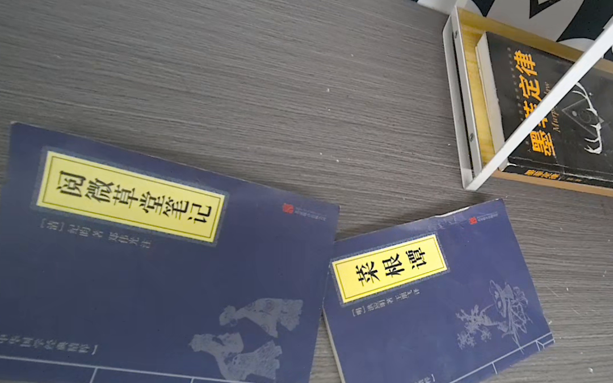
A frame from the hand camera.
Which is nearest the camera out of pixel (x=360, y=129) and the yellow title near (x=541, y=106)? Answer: The yellow title near (x=541, y=106) is nearer the lens.
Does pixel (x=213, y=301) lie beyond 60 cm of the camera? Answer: No
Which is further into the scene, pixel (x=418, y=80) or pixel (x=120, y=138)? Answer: Pixel (x=418, y=80), it's more distant.
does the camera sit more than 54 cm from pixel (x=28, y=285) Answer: No
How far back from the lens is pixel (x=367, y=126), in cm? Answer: About 36.5 cm from the camera.
